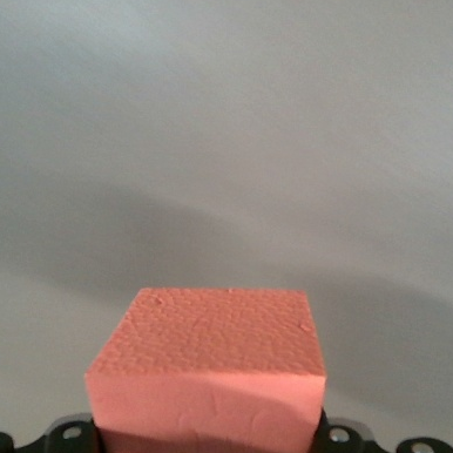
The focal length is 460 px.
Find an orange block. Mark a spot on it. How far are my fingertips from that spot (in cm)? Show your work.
Where the fingertips would meet: pixel (218, 410), depth: about 16.4 cm
Orange block: pixel (208, 380), depth: about 11.2 cm
Ahead = object depth - fingertip depth = 11.2 - 16.4 = -5.2 cm
Right of the fingertips: about 0.1 cm
Down from the fingertips: about -2.7 cm
Straight-line distance = sqrt(ahead^2 + right^2 + down^2) = sqrt((-5.2)^2 + 0.1^2 + (-2.7)^2) = 5.9 cm
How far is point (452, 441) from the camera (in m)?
0.28
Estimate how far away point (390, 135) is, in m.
0.24
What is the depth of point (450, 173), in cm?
24.0
